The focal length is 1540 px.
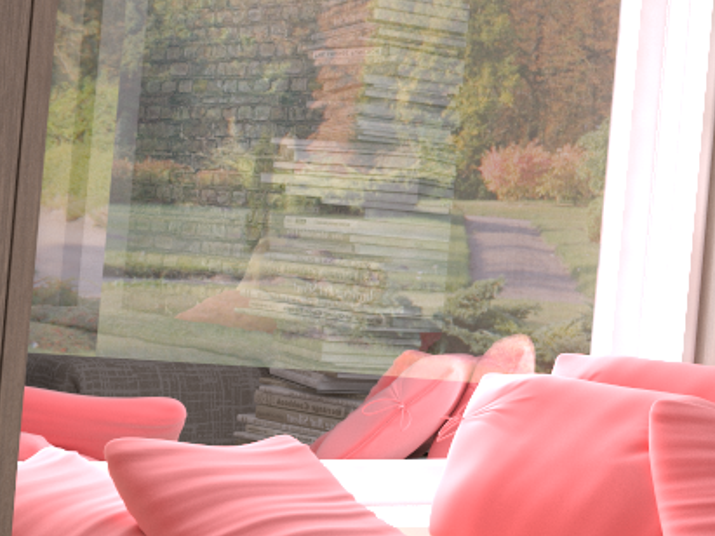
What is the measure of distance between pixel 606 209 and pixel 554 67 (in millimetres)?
280

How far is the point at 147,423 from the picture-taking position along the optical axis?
7.75 ft

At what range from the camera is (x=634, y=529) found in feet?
7.46

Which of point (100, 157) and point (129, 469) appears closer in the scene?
point (129, 469)

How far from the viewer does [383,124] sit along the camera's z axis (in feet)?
8.31

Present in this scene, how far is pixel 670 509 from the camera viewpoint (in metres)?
2.25

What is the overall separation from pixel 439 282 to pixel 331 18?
1.57 feet

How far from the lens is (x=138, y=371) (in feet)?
7.71

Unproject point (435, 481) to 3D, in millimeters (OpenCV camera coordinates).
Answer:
(133, 359, 2599)

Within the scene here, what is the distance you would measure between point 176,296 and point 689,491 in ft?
2.71

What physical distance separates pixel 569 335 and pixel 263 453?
812 mm

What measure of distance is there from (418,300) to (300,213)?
0.87ft

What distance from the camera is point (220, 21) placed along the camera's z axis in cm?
238

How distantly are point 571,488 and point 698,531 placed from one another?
214 mm

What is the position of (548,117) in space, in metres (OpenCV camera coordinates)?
(0.34, -0.27, 2.70)

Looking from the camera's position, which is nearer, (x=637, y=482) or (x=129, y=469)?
(x=129, y=469)

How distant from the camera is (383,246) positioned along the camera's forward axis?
255cm

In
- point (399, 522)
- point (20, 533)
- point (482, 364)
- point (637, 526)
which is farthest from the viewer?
point (482, 364)

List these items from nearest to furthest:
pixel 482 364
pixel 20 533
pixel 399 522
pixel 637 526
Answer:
1. pixel 20 533
2. pixel 637 526
3. pixel 399 522
4. pixel 482 364

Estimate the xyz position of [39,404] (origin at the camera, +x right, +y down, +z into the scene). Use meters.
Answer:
(-0.45, 0.20, 2.28)

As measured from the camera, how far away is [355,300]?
2.53 metres

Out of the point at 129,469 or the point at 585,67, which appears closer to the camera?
the point at 129,469

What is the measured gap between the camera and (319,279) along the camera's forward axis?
2.49 meters
